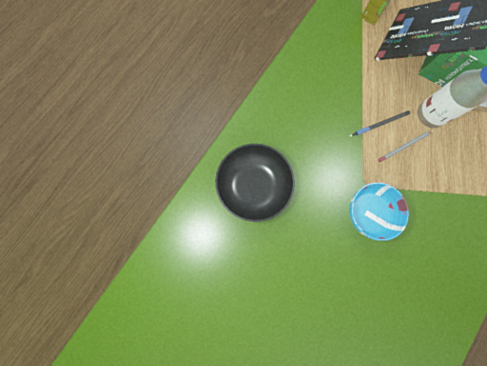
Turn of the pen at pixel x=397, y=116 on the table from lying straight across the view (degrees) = 23
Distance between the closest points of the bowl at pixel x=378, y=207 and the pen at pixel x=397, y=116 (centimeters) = 9
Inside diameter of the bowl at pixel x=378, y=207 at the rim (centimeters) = 9
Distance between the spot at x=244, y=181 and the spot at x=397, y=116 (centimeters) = 29
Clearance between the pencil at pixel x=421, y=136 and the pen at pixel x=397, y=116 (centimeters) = 4
